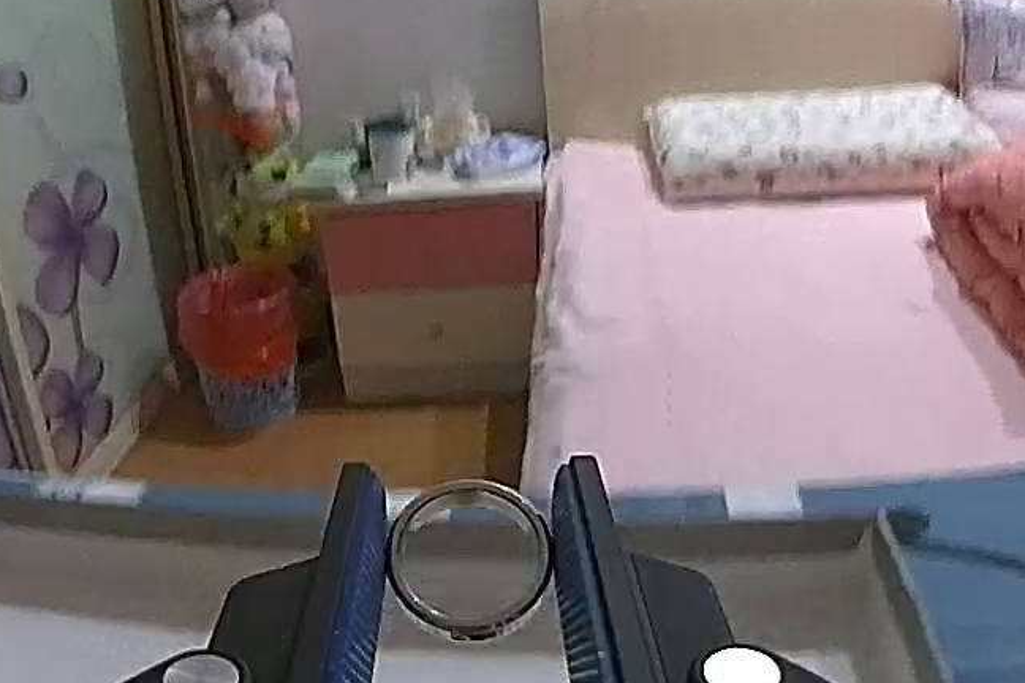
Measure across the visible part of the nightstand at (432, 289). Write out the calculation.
Actual size ~ 46.2 cm
Edges: (426, 174), (439, 398)
Apparent size = sqrt((439 - 426)**2 + (398 - 174)**2) = 224 px
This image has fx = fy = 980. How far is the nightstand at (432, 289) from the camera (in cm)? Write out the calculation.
Depth = focal length * actual size / apparent size = 980 * 46.2 / 224 = 202.1 cm
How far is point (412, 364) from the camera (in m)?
1.99
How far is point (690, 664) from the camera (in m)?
0.08
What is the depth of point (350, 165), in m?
2.04
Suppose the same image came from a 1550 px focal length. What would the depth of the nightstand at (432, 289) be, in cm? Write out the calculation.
Depth = focal length * actual size / apparent size = 1550 * 46.2 / 224 = 319.7 cm
